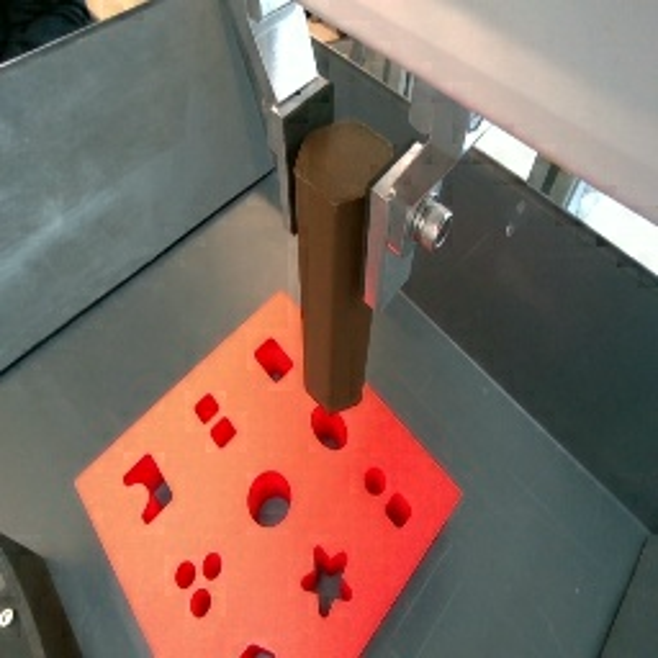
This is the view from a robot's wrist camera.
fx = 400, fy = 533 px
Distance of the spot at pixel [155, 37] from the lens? 46.8 centimeters
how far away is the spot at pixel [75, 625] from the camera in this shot 33.0 centimeters
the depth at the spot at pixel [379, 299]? 13.7 centimeters
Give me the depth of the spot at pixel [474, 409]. 42.0 centimeters
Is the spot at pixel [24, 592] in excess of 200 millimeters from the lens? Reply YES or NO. YES
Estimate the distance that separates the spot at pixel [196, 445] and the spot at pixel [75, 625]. 14.6 centimeters
